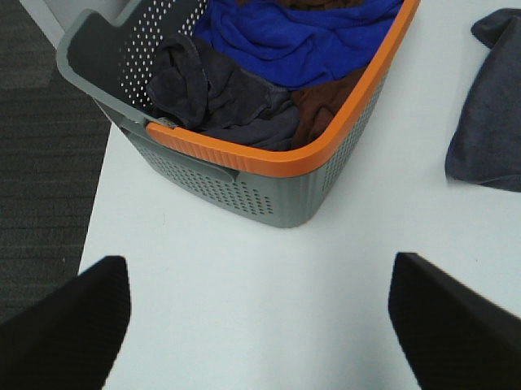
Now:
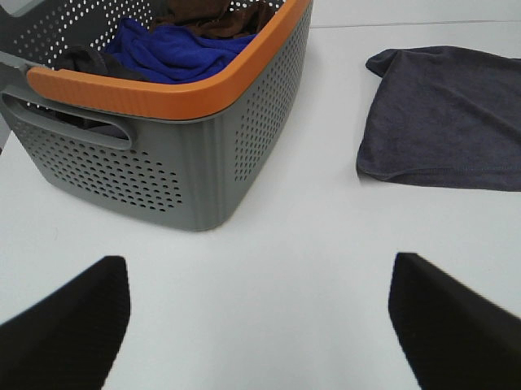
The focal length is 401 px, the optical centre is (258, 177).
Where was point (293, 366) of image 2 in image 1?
[365, 363]
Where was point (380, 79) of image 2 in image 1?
[487, 51]
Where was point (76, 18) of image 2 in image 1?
[169, 5]
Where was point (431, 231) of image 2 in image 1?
[515, 244]
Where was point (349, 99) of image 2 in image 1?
[447, 77]
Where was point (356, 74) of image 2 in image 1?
[458, 41]
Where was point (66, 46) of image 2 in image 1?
[161, 37]
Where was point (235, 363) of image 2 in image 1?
[315, 354]
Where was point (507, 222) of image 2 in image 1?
out of view
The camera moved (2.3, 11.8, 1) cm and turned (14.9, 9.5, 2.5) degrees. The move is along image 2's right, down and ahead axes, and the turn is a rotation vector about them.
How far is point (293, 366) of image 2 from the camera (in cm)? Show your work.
Match in image 1: (365, 363)
Lens distortion: small
Corrected for the turn = (365, 363) rotated by (-14.9, -9.5, -2.5) degrees = (320, 496)
Parallax in y = 496 - 366 = 130 px
Pixels from centre = 496 - 177 = 319 px
Depth = (focal length · move down - pixels from centre · move ahead) / parallax = (401 · 11.8 - 319 · 1) / 130 = (4731.8 - 319) / 130 = 4412.8 / 130 = 33.9 cm
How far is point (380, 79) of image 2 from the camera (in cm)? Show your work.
Match in image 1: (487, 51)
Lens distortion: small
Corrected for the turn = (487, 51) rotated by (-14.9, -9.5, -2.5) degrees = (395, 157)
Parallax in y = 157 - 79 = 78 px
Pixels from centre = 157 - 177 = -20 px
Depth = (focal length · move down - pixels from centre · move ahead) / parallax = (401 · 11.8 - (-20) · 1) / 78 = (4731.8 - (-20)) / 78 = 4751.8 / 78 = 60.9 cm
